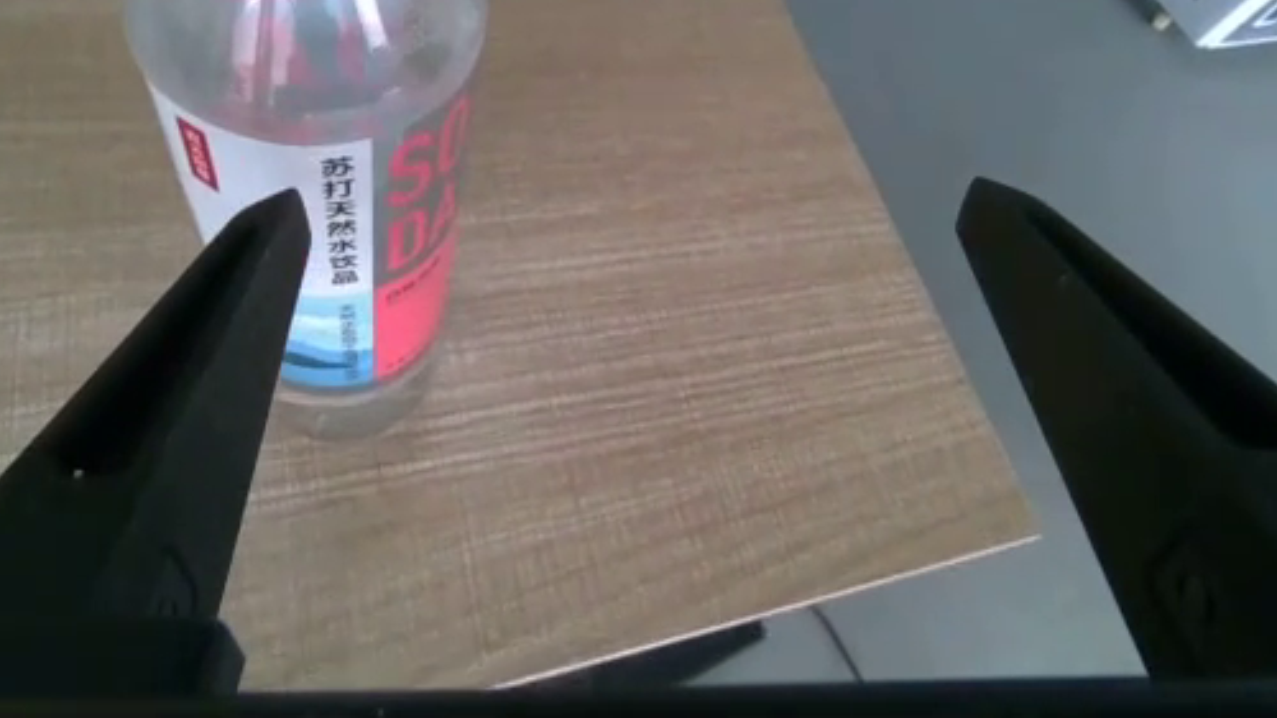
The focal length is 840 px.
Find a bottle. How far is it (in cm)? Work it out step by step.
Pixel: (302, 131)
Opposite edges: (157, 113), (466, 113)
Span in pixels = 466 − 157 = 309 px
Real span ≈ 4.8 cm
Depth = focal length × real span ÷ span in pixels = 840 × 4.8 ÷ 309 = 13.0 cm
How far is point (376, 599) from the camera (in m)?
0.237
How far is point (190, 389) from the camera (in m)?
0.081
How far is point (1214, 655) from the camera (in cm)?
7.3
